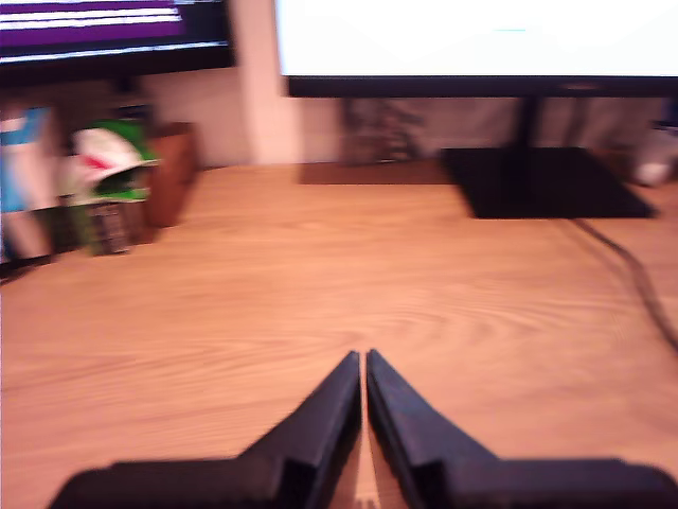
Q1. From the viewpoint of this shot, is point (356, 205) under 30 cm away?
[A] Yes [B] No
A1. B

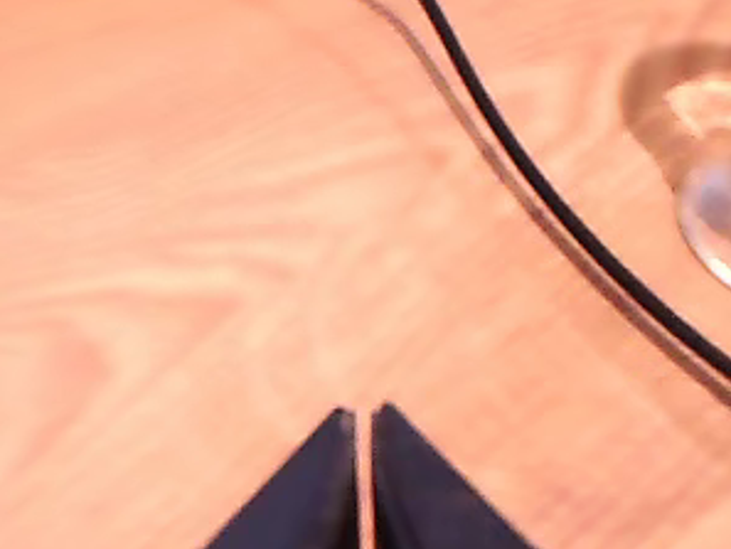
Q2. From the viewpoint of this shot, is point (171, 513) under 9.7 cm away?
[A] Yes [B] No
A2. B

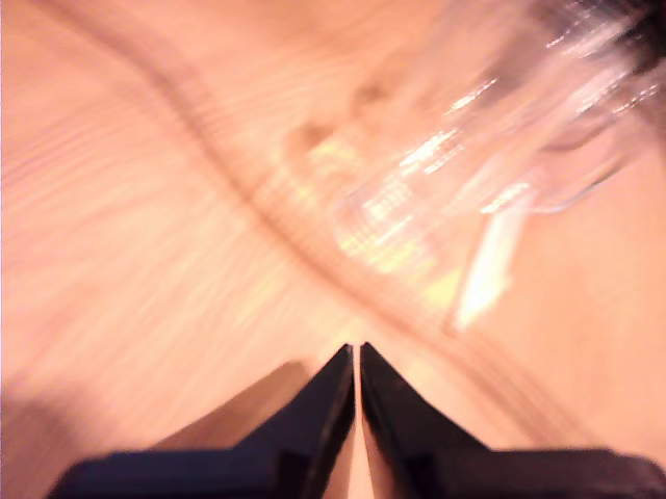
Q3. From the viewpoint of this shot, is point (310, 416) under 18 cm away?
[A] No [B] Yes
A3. B

